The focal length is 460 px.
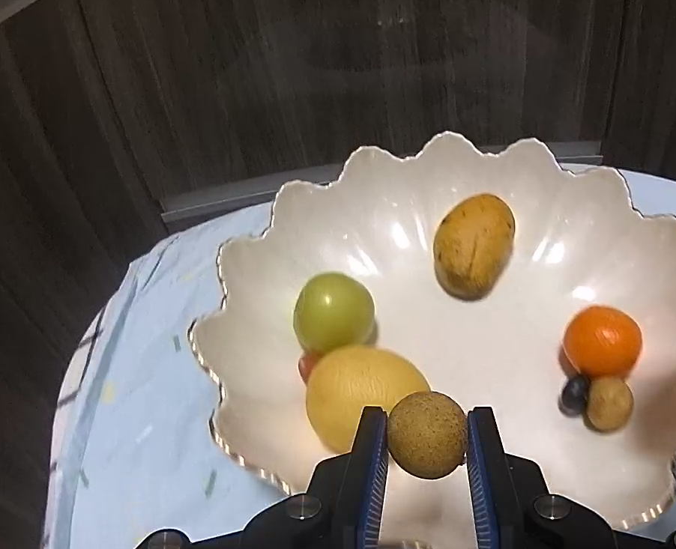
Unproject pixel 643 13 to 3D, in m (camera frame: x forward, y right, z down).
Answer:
(0.374, 0.324, -0.308)

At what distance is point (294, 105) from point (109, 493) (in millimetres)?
417

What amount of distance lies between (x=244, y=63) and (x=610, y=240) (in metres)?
0.40

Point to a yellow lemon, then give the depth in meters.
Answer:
(365,387), 0.203 meters

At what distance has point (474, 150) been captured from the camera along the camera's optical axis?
1.040 ft

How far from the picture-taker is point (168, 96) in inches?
18.73

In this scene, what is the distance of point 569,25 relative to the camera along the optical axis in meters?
0.40

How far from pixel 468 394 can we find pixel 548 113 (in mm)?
395

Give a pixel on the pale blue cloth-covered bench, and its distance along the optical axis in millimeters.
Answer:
(133, 455), 254 millimeters

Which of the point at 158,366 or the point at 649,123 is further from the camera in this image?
the point at 649,123

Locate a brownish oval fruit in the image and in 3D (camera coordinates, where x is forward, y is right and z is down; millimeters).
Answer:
(474, 255), at (278, 84, -13)

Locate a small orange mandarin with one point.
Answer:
[602, 341]

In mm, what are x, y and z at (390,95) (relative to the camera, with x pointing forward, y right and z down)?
(481, 52, -199)

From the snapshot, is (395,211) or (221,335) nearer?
(221,335)

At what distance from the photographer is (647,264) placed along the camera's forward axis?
236 millimetres

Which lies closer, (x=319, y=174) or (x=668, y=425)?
(x=668, y=425)

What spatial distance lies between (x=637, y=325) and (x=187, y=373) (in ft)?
0.92

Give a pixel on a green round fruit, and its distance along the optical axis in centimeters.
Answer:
(333,312), 25.1 centimeters

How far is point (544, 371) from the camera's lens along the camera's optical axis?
0.24 metres

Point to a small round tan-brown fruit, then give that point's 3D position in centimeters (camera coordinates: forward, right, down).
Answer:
(426, 434), at (10.5, 2.1, 3.9)

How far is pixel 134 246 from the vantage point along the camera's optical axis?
0.62 m

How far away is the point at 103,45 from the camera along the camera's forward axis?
0.42 m

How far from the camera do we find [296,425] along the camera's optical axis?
23.3 cm
